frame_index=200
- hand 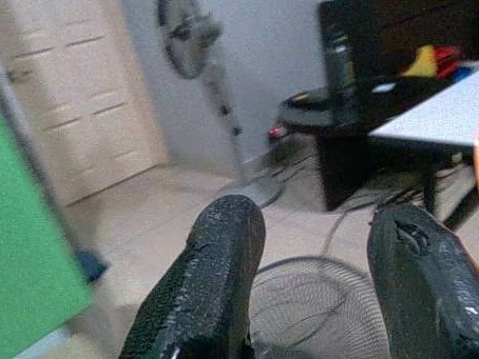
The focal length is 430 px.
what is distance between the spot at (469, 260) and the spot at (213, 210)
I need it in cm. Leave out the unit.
5.0
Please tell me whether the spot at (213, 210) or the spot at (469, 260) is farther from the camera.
spot at (213, 210)
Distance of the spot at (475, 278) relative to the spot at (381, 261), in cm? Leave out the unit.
2.5
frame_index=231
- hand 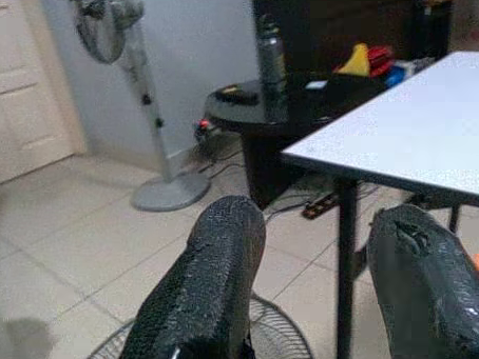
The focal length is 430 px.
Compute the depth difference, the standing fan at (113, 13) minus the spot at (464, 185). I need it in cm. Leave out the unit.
100.4
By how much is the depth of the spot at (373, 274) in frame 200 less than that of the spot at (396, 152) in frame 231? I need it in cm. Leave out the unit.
46.9
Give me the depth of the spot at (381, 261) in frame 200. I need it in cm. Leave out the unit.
8.6
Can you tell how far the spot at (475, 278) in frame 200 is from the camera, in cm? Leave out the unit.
6.2
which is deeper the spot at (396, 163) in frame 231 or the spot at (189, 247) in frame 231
spot at (396, 163) in frame 231
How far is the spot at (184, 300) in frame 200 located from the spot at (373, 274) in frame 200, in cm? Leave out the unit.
5.0
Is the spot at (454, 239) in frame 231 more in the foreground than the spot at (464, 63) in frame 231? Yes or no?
yes
